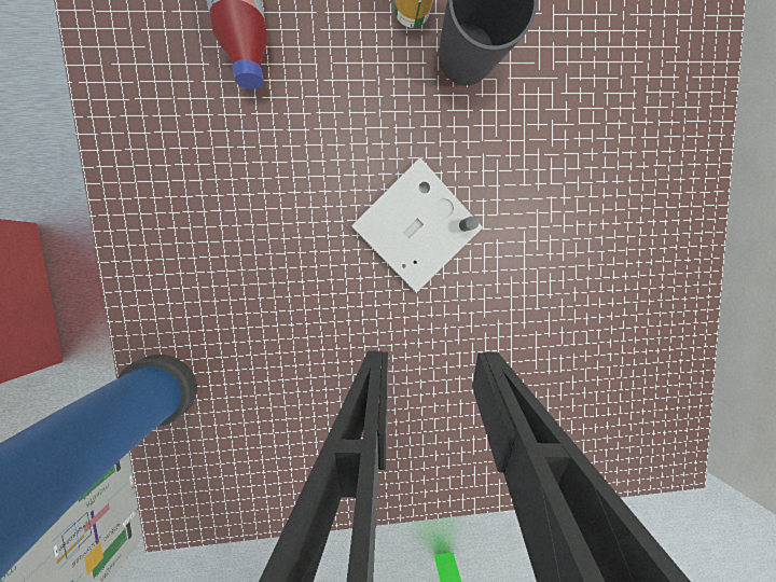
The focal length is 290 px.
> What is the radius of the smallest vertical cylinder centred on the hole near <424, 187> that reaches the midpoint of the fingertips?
approximately 130 mm
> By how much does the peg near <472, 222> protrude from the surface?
approximately 26 mm
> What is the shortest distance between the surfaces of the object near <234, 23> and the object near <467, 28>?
approximately 195 mm
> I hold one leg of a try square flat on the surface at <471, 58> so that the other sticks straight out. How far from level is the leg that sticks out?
approximately 6°
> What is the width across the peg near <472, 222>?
approximately 16 mm
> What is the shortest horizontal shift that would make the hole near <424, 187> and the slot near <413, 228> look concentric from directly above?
approximately 52 mm
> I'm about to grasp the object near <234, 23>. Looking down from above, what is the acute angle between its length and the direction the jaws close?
approximately 82°
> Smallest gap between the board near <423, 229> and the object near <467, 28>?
approximately 104 mm
